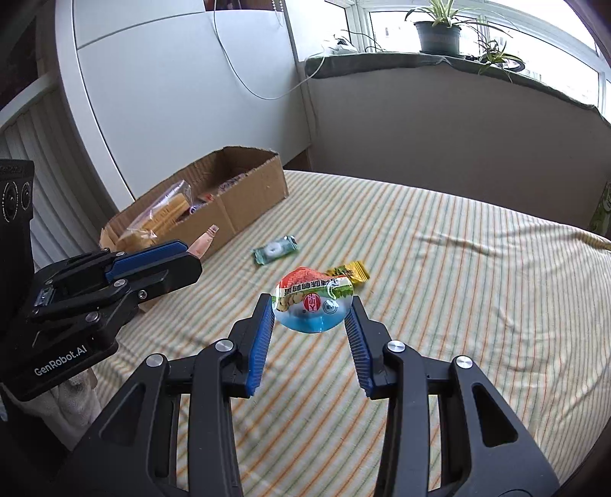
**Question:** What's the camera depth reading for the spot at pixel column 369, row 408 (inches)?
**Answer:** Roughly 4.9 inches.

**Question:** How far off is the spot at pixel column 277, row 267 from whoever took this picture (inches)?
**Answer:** Approximately 9.2 inches.

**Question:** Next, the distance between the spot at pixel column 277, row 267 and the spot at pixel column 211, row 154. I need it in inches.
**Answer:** That's roughly 10.4 inches.

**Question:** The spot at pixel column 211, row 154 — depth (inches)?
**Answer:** 14.5 inches from the camera.

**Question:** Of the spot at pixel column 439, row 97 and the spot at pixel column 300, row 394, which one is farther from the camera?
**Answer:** It's the spot at pixel column 439, row 97.

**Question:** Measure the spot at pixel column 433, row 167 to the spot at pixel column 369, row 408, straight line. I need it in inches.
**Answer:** roughly 27.0 inches

